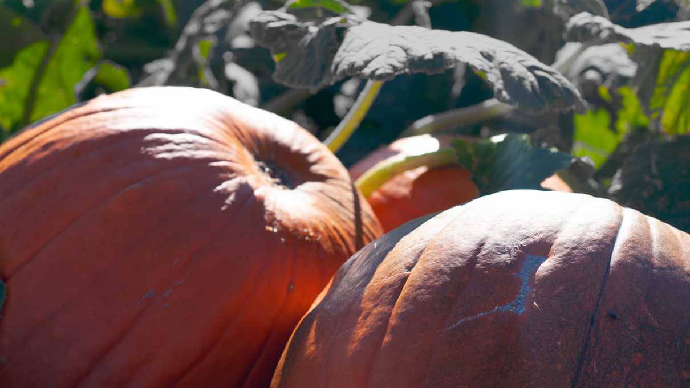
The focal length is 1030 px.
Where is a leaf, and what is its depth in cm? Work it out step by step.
Position in the image: (404, 55)
Opposite edges: (252, 33), (575, 88)
Apparent size = sqrt((575 - 252)^2 + (88 - 33)^2) = 328 px
Actual size: about 26.2 cm
Depth = focal length * actual size / apparent size = 1030 * 26.2 / 328 = 82.3 cm
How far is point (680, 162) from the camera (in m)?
0.947
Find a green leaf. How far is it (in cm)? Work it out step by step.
Position in the image: (509, 163)
Opposite edges: (458, 160), (568, 165)
Apparent size = sqrt((568 - 458)^2 + (165 - 160)^2) = 110 px
Actual size: about 10.1 cm
Depth = focal length * actual size / apparent size = 1030 * 10.1 / 110 = 94.6 cm
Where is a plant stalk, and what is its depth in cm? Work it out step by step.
Position in the image: (479, 108)
Opposite edges: (400, 135), (588, 46)
Apparent size = sqrt((588 - 400)^2 + (135 - 46)^2) = 208 px
Actual size: about 23.3 cm
Depth = focal length * actual size / apparent size = 1030 * 23.3 / 208 = 115.4 cm
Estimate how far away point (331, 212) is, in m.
0.841
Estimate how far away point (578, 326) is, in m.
0.650
